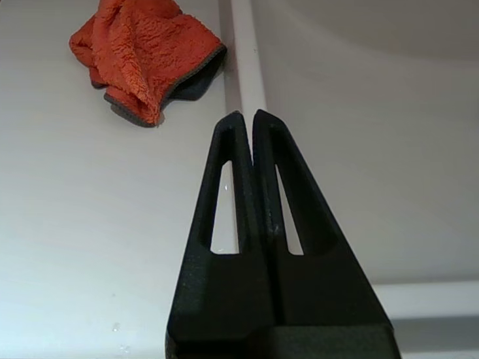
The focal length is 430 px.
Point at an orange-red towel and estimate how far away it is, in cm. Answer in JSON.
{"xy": [150, 52], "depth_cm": 32.4}
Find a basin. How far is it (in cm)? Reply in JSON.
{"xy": [406, 26], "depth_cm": 44.9}
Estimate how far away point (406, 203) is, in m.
0.350
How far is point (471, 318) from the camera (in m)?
0.198
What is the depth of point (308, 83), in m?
0.410
